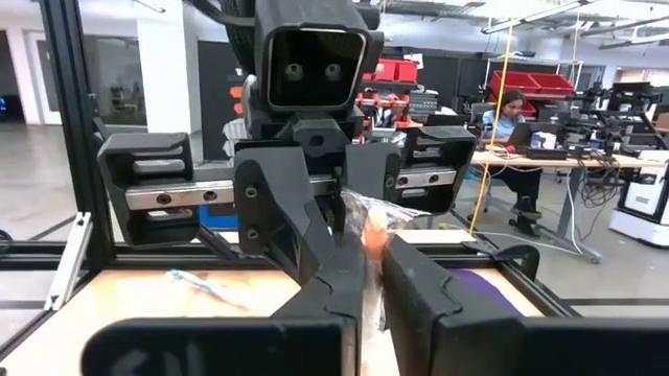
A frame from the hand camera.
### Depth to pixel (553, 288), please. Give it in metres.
2.12 m

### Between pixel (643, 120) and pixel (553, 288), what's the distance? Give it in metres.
2.32 m

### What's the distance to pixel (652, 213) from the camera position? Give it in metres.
2.79 m

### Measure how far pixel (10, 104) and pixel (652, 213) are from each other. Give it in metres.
7.65 m

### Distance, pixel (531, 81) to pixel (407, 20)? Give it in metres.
1.82 m

